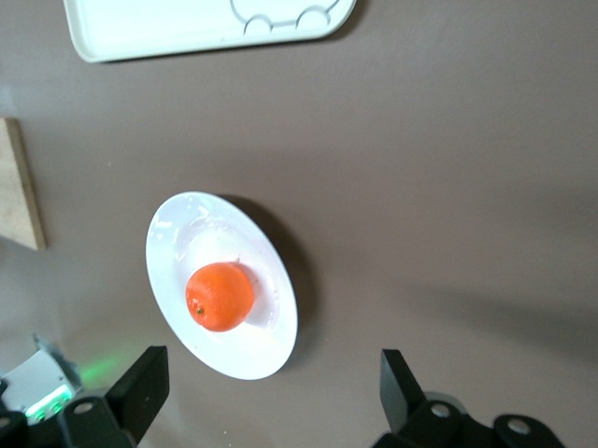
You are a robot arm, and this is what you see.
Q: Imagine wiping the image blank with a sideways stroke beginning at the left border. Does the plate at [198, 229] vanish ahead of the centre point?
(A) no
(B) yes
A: B
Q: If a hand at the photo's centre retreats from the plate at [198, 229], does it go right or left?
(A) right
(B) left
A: A
